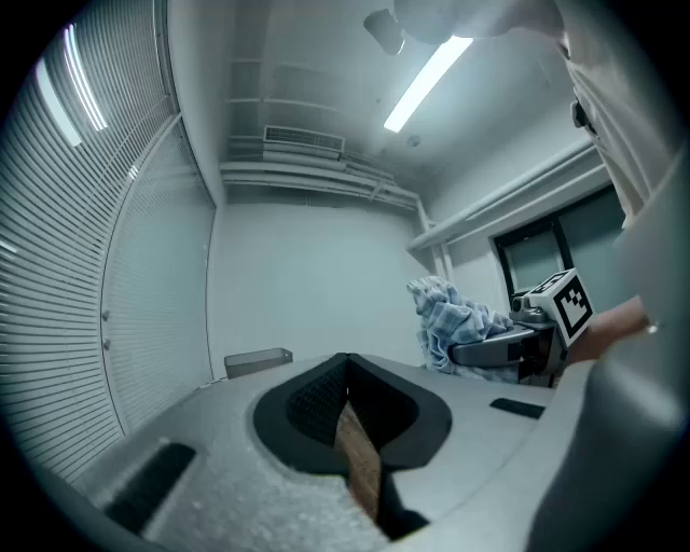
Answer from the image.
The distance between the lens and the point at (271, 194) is 2.01 m.
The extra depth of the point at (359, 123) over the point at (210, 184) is 0.44 m.
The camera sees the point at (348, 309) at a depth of 1.97 m.
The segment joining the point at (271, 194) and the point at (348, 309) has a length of 1.89 m.
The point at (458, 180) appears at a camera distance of 1.93 m.
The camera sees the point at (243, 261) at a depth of 1.69 m.
